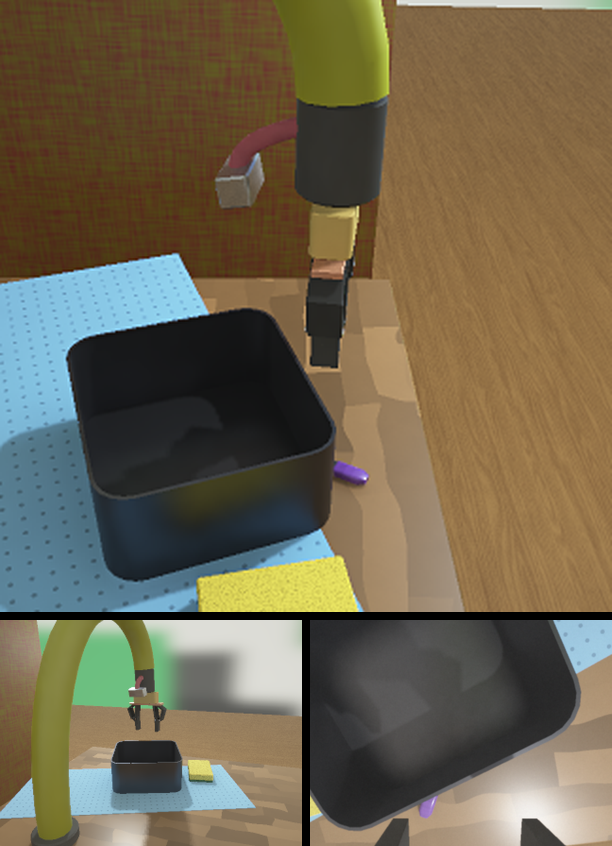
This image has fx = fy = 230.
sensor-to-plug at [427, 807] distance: 23.7 centimeters
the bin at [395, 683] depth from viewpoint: 23.1 centimeters
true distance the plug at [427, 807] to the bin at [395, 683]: 13.3 centimeters
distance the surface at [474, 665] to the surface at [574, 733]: 12.1 centimeters
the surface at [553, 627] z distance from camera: 14.7 centimeters
